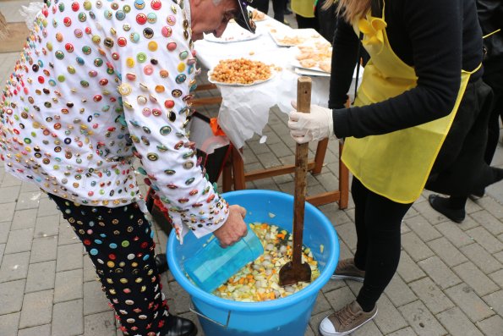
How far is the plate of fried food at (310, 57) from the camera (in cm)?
258.4
